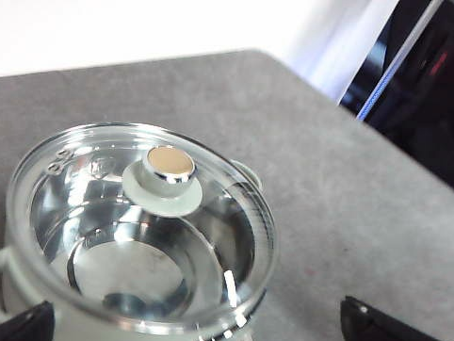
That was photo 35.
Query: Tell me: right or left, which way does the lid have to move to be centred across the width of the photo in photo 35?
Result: right
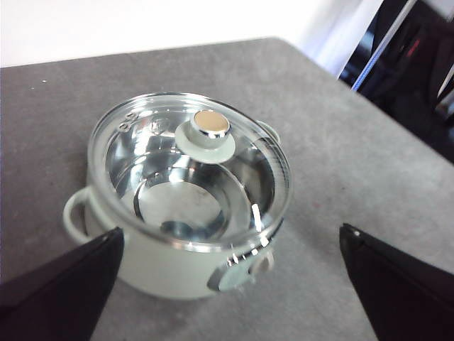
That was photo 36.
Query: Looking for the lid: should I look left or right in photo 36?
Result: left
